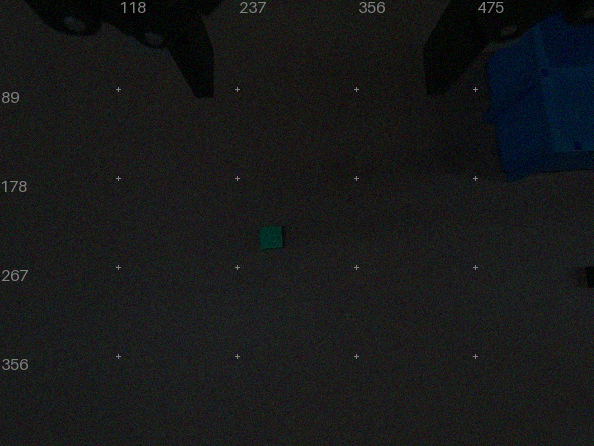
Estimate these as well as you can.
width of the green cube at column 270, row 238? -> 38 millimetres
